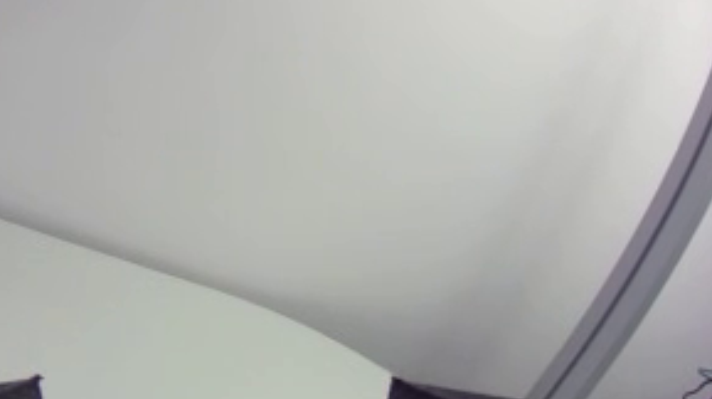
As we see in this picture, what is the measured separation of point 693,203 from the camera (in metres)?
0.605

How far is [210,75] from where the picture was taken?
66.1cm

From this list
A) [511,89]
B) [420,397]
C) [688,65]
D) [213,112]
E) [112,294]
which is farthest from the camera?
[688,65]

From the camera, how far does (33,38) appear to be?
22.93 inches

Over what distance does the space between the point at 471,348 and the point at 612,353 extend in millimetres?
305

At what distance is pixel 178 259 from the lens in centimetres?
73.7

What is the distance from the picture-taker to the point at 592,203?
87.5 centimetres

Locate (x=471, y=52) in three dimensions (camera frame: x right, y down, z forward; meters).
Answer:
(0.162, -0.196, 0.732)

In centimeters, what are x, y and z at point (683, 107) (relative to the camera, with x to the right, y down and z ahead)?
(58.6, -16.9, 85.8)

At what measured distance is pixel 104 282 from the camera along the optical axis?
2.078 ft

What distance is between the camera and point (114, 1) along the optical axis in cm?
59.6

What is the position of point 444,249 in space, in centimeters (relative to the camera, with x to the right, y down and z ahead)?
(13.4, 7.3, 83.4)

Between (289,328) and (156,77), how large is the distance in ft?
1.239

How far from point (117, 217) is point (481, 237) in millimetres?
531

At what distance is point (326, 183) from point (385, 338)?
28.0 cm

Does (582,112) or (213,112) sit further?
(582,112)

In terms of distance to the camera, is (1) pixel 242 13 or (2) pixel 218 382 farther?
(1) pixel 242 13

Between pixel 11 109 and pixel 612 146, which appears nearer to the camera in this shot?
pixel 11 109

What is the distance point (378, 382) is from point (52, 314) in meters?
0.431

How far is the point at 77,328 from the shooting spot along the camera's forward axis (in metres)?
0.529

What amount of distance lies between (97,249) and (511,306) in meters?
0.658

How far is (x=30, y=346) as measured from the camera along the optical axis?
0.464 meters

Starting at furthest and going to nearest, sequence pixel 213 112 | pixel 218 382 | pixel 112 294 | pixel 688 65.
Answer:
pixel 688 65, pixel 213 112, pixel 112 294, pixel 218 382
